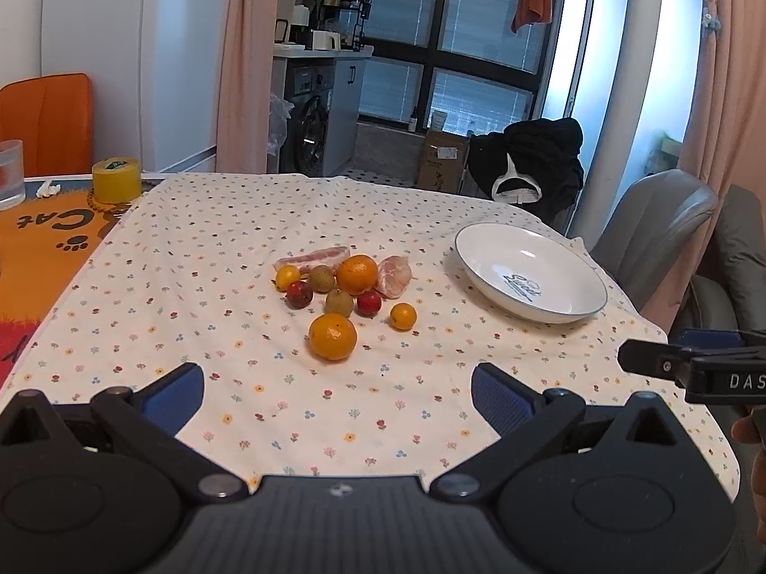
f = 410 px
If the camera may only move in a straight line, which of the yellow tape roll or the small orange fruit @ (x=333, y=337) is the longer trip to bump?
the yellow tape roll
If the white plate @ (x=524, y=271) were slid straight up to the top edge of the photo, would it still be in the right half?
yes
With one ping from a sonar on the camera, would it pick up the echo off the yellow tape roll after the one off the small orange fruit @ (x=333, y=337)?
yes
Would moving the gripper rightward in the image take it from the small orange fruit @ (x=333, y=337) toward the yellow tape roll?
no
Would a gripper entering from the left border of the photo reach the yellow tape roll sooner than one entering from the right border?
yes
